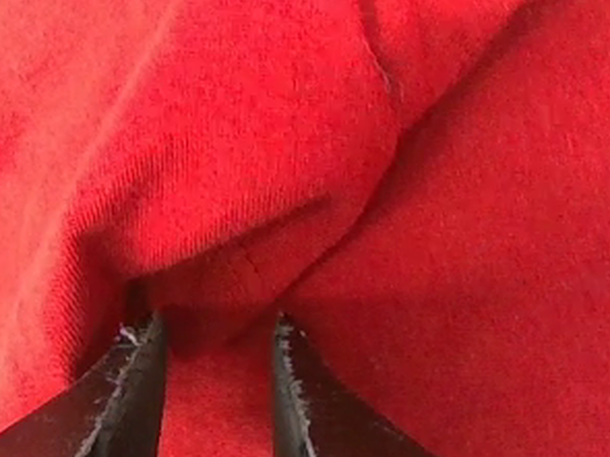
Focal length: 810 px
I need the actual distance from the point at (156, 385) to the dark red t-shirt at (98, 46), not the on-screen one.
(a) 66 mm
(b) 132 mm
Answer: a
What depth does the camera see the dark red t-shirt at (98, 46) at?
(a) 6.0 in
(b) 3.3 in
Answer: a
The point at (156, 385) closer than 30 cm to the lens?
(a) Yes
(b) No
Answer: a
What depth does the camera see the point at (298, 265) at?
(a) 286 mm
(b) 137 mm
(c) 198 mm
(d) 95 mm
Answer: b
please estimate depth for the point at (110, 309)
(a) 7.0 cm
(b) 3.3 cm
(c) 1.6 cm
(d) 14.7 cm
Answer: d
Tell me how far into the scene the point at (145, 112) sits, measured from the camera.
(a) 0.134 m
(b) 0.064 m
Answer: a
